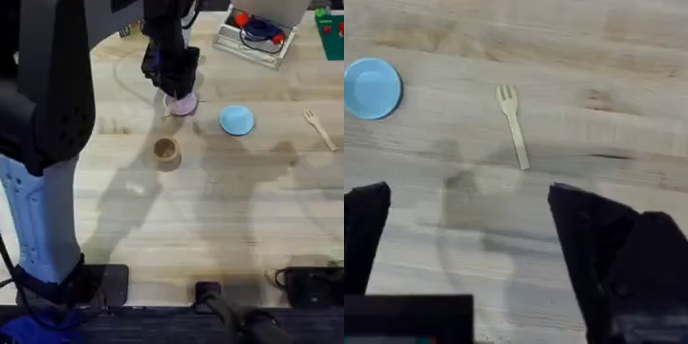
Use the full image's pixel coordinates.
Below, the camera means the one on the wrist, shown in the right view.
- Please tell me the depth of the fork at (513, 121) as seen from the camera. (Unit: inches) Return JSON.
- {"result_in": 18.1}
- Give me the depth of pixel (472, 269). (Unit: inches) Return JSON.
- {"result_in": 18.2}
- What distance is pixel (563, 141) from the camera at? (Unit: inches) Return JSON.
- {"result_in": 18.7}
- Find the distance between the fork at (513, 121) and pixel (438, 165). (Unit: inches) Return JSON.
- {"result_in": 4.5}
